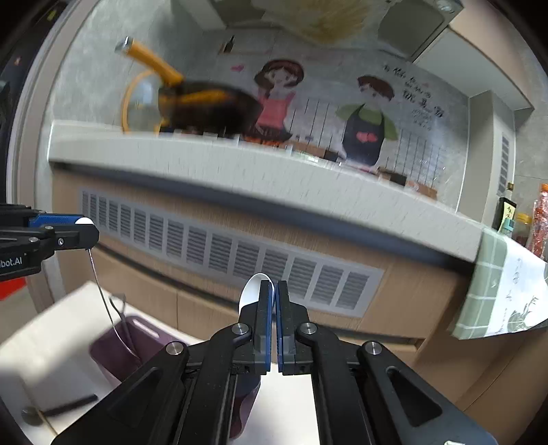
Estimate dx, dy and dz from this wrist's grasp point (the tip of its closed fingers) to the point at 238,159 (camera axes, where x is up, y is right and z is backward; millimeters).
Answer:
(118, -40, -94)

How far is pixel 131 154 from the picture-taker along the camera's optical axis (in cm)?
24.1

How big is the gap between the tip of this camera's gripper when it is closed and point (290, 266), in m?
0.142

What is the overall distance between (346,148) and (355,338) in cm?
67.3

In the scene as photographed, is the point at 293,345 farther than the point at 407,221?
No

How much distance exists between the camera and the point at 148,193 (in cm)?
27.9

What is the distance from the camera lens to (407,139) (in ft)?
2.189

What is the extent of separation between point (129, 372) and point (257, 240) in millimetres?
282

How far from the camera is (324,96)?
27.00 inches

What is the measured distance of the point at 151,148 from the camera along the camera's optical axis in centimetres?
23.5

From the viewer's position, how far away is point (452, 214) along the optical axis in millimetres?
194

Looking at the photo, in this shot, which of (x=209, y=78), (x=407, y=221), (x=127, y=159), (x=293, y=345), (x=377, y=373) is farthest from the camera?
(x=209, y=78)

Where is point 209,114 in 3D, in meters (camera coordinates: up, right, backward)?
(0.278, -0.150, -0.427)

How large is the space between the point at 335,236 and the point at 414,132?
766mm

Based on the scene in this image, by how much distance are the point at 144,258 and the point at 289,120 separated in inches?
27.42

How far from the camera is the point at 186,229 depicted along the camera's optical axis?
11.07 inches

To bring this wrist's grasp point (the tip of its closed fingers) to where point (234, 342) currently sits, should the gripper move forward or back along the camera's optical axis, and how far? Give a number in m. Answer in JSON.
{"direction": "back", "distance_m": 0.058}

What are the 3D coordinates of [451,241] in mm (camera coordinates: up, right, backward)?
(-12, 232, -202)

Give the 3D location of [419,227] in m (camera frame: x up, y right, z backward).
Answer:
(0.006, 0.173, -0.208)

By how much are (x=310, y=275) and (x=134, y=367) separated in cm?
30.0

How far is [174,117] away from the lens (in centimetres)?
43.3

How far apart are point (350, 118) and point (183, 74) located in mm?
767

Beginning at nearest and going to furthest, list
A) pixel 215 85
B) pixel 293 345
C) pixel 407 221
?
1. pixel 293 345
2. pixel 407 221
3. pixel 215 85

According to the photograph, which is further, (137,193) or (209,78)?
(209,78)

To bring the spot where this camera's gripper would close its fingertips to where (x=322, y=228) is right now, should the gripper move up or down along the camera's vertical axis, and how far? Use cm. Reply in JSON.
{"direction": "up", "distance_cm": 4.2}

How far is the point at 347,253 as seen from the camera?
0.255m

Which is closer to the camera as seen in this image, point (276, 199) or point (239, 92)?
point (276, 199)
